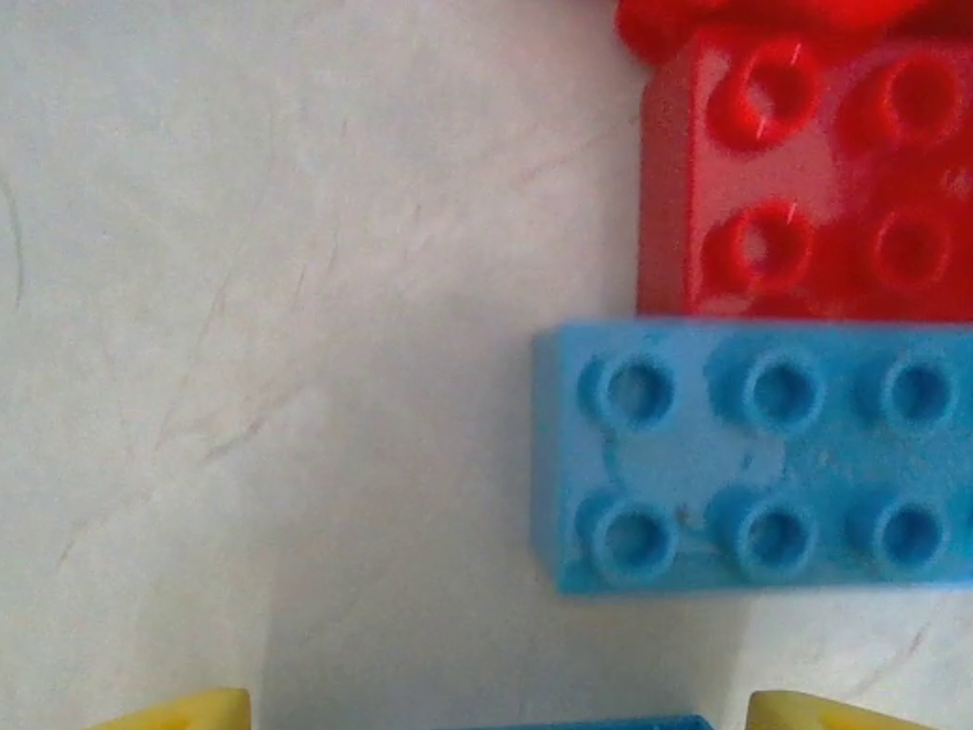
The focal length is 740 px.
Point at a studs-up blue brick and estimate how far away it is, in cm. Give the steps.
Location: (730, 455)
Edge pixels: (808, 327), (808, 584)
Span in the image = 584 − 327 = 257 px
Physical span ≈ 3.0 cm
Distance = focal length × physical span ÷ span in the image = 740 × 3.0 ÷ 257 = 8.6 cm
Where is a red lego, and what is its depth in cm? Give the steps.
Location: (827, 179)
Edge pixels: (861, 320), (869, 46)
Span in the image = √((869 − 861)² + (320 − 46)²) = 274 px
Physical span ≈ 3.0 cm
Distance = focal length × physical span ÷ span in the image = 740 × 3.0 ÷ 274 = 8.1 cm
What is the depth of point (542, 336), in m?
0.093
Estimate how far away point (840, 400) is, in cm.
8.3
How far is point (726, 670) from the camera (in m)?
0.107
